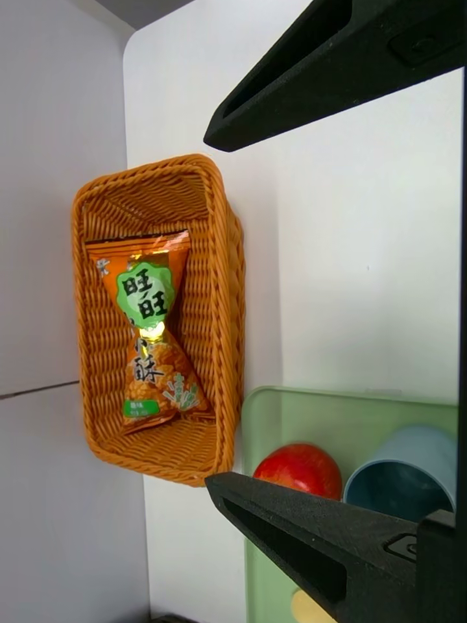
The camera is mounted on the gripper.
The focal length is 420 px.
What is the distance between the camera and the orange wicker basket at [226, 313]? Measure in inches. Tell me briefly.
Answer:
That's 13.9 inches.
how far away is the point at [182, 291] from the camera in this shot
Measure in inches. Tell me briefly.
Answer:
Approximately 18.6 inches.
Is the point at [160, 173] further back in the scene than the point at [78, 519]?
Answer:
Nope
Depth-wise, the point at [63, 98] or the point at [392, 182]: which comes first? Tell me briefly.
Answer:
The point at [392, 182], by the look of it.
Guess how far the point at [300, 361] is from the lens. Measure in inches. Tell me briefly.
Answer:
It's 16.1 inches away.
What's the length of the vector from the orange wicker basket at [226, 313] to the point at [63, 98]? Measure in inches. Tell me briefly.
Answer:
The distance is about 12.0 inches.
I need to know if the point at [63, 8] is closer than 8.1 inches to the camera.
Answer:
Nope
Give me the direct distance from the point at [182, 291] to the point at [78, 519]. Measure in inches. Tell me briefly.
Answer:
Estimated: 11.1 inches.
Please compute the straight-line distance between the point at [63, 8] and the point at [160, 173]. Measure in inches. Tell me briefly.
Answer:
9.4 inches
